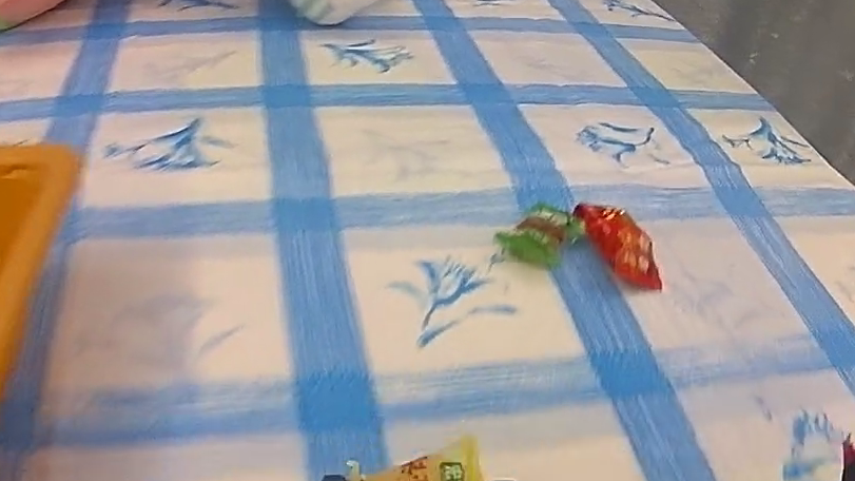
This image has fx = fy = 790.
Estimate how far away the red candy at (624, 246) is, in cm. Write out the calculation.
Physical size ≈ 4.7 cm
Edge pixels: (596, 205), (655, 290)
Apparent size = √((655 - 596)² + (290 - 205)²) = 103 px
Depth = focal length · physical size / apparent size = 790 · 4.7 / 103 = 36.0 cm
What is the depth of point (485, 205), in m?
0.374
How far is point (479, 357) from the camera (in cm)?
30.1
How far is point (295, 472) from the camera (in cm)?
25.2
